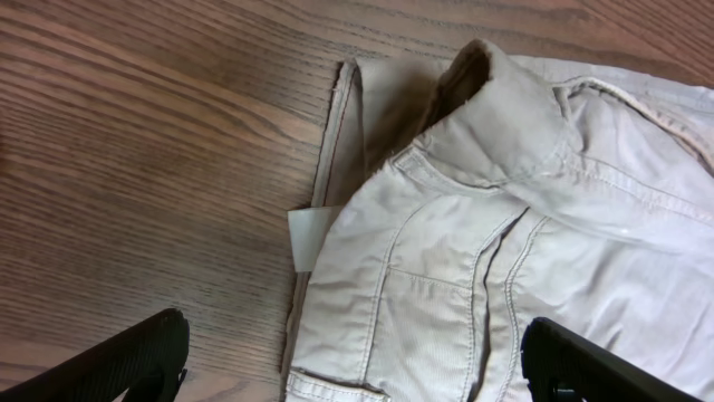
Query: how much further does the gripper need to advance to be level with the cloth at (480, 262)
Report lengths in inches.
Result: roughly 4.6 inches
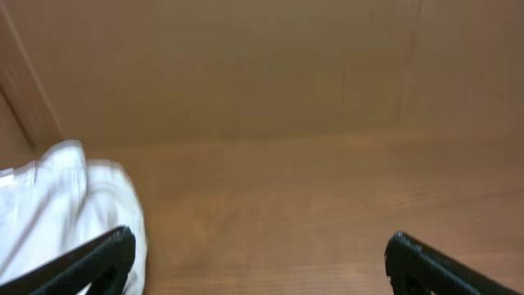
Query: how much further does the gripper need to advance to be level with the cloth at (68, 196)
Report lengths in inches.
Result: roughly 7.4 inches
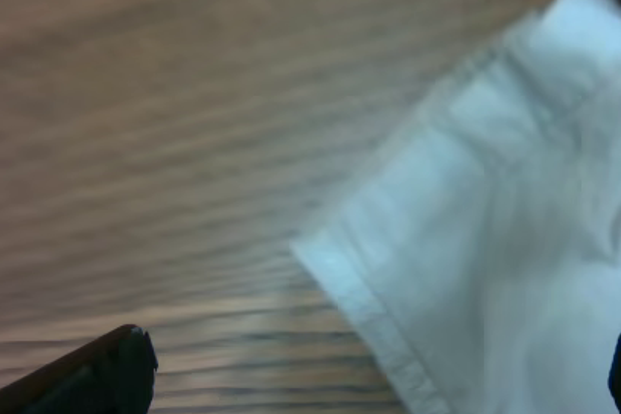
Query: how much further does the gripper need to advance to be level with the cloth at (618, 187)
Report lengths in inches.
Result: roughly 3.3 inches
